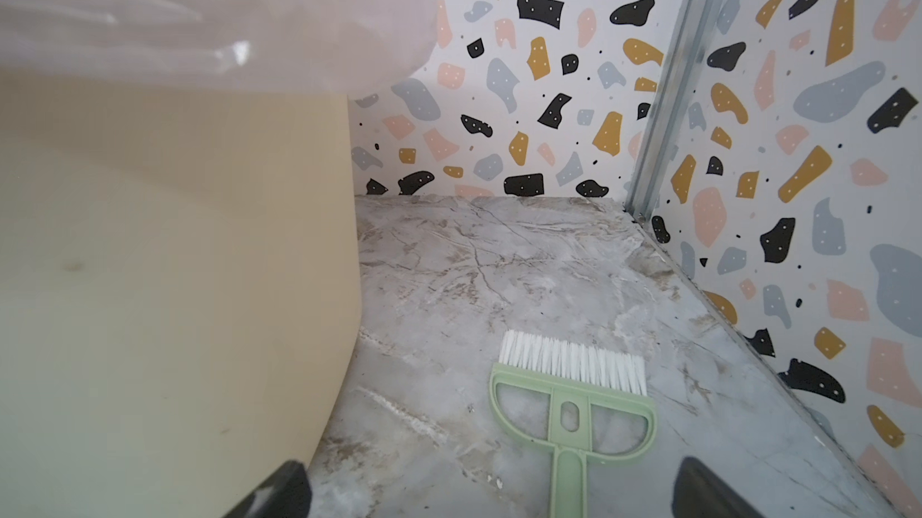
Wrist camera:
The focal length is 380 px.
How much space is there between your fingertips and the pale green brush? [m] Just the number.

0.19

